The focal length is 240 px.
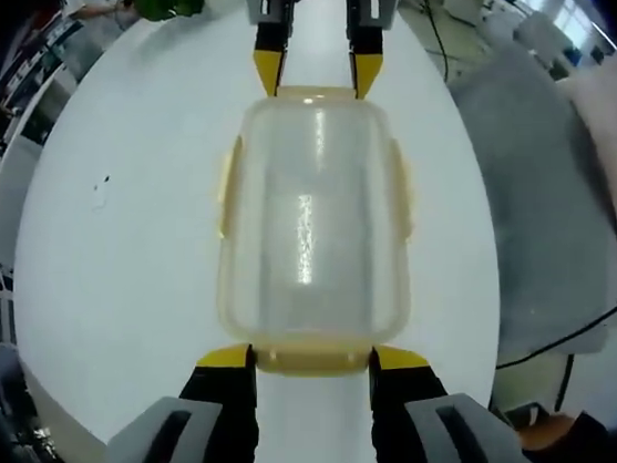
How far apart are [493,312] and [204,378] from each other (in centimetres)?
31.2

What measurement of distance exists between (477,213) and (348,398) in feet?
0.891

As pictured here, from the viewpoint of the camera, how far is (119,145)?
29.9cm

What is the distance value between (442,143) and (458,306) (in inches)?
8.52

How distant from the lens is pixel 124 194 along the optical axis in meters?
0.271

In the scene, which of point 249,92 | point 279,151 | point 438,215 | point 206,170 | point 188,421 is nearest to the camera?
point 188,421

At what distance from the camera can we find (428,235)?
242 millimetres

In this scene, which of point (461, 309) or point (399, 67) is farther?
point (399, 67)

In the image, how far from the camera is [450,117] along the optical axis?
0.943 ft

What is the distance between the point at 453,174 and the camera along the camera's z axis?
26.2 cm

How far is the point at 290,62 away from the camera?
0.324m

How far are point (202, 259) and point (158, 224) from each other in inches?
3.28

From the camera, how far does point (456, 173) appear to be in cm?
26.2

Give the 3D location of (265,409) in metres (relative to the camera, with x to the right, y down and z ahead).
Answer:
(-0.047, 0.191, 0.198)

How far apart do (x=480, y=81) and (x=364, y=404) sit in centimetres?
49.7

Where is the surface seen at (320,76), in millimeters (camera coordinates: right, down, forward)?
(19, -241, 310)

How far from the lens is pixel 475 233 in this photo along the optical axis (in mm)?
241

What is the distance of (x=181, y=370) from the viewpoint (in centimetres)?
20.9

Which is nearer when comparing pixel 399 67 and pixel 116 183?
pixel 116 183

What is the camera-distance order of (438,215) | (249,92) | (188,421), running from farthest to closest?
1. (249,92)
2. (438,215)
3. (188,421)

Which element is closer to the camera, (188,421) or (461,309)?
(188,421)

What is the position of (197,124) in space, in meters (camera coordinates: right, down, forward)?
(-0.163, -0.158, 0.294)

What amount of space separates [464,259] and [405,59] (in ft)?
1.216
